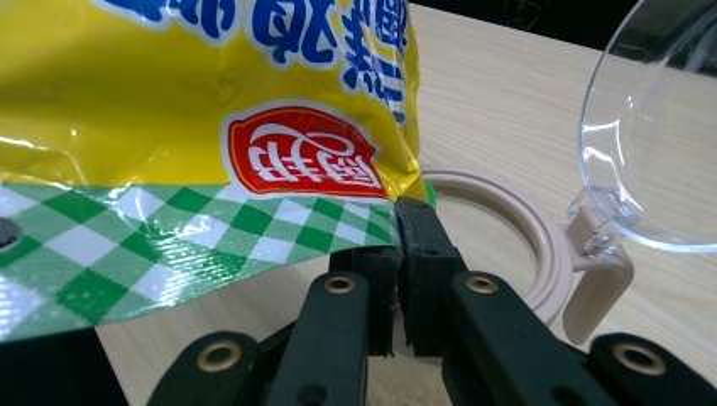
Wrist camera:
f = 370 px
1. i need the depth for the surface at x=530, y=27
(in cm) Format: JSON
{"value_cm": 180.7}
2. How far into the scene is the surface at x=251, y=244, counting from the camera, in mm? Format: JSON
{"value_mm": 72}
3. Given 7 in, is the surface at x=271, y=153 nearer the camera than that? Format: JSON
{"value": true}
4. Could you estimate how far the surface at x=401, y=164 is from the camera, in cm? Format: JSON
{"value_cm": 11.2}
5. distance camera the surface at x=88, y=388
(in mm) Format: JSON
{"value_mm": 216}
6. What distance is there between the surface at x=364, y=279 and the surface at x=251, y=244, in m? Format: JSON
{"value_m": 0.024}
